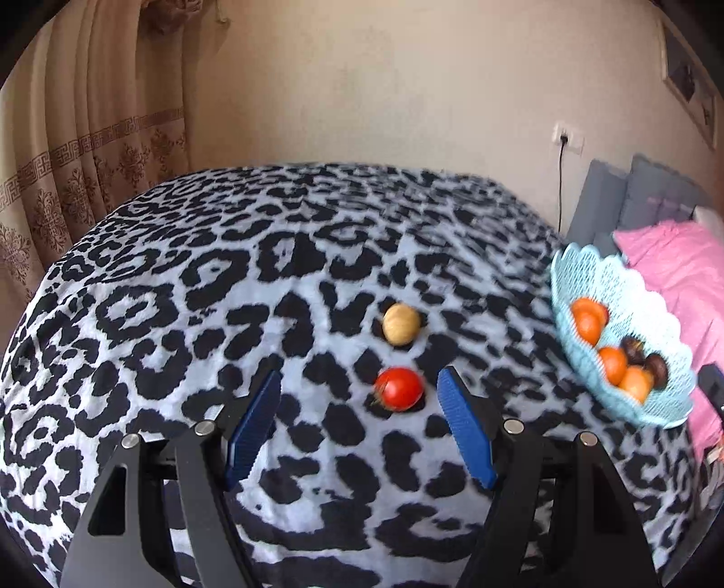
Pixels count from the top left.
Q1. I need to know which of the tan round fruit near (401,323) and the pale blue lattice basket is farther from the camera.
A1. the pale blue lattice basket

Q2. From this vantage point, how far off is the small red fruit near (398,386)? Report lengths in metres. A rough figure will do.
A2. 0.15 meters

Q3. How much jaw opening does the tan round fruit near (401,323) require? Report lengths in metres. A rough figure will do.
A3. 0.03 meters

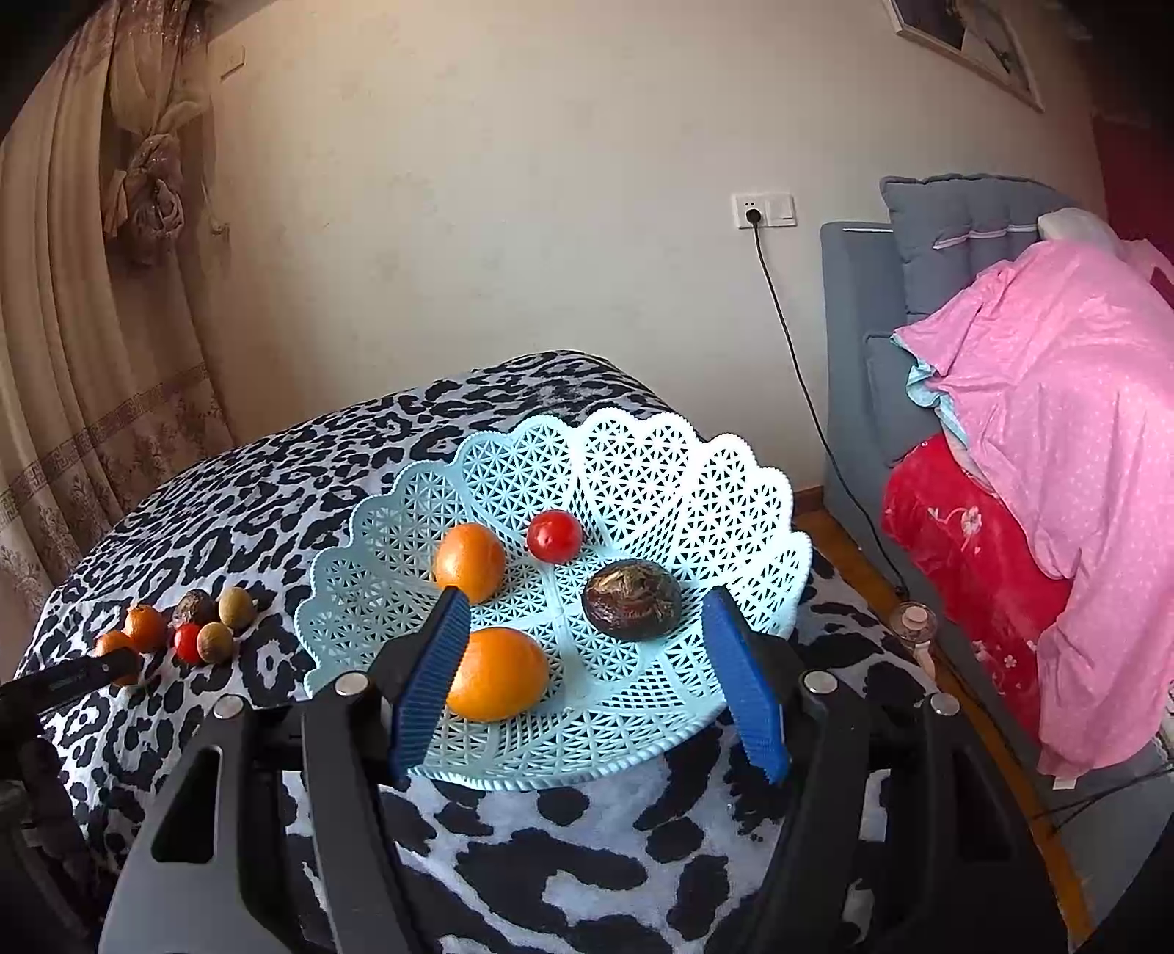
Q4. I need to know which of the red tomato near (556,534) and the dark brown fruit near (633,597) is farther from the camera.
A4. the red tomato

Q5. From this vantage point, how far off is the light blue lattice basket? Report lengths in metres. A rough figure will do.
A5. 0.25 meters

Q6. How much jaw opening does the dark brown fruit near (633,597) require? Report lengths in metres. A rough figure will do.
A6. 0.04 meters

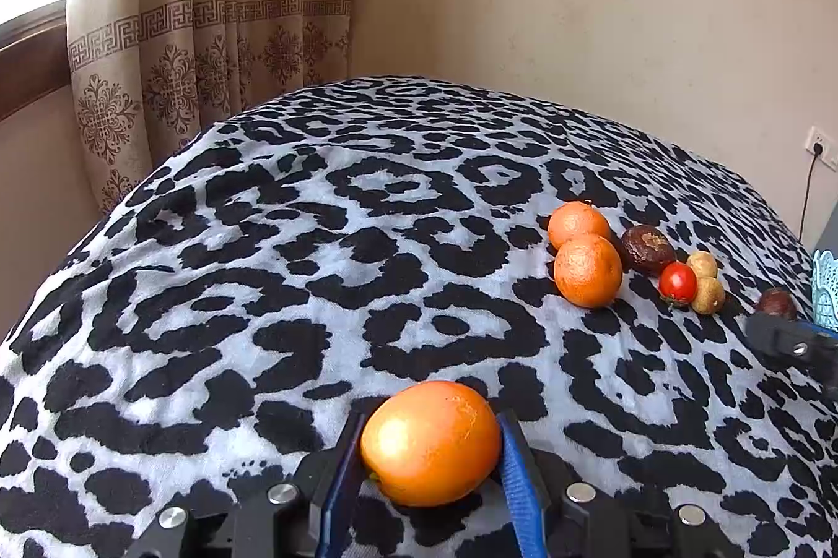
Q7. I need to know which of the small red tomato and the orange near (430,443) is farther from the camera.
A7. the small red tomato

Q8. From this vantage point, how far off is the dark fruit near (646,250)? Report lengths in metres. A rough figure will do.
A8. 0.22 meters

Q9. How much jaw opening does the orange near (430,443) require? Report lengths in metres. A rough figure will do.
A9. 0.04 meters

